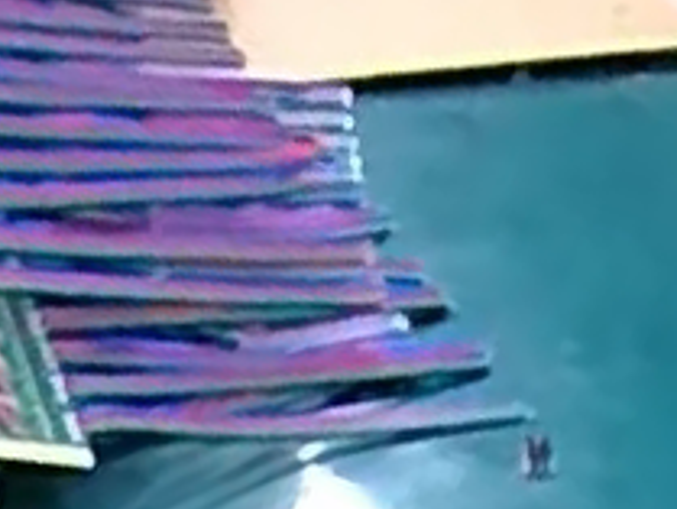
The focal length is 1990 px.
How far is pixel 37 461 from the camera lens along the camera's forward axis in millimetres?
386

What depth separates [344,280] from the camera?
0.467 meters

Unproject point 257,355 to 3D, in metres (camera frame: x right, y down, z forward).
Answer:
(-0.018, 0.022, 0.442)

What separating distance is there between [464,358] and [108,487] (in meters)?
0.086

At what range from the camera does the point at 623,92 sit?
1.913 ft

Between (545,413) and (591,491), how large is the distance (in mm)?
28

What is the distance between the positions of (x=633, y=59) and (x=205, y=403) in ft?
0.730

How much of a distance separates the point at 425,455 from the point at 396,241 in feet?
0.287

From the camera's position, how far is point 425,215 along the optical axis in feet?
1.655

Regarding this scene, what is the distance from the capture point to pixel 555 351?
443 mm

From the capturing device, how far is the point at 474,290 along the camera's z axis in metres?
0.470

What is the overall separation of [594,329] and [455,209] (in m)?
0.069

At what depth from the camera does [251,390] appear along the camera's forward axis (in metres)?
0.428

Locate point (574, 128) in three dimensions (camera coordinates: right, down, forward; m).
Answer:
(0.067, -0.036, 0.563)

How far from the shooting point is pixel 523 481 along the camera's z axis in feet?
1.324

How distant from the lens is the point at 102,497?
402 mm

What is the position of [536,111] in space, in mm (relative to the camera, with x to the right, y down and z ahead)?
(57, -41, 572)

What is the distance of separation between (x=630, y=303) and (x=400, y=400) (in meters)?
0.070
